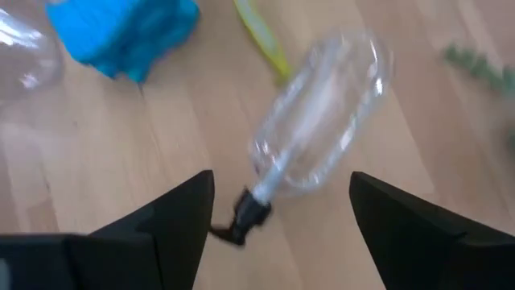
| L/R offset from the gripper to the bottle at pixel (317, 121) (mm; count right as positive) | 36 |
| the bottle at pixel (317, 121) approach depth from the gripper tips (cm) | 9.9 |
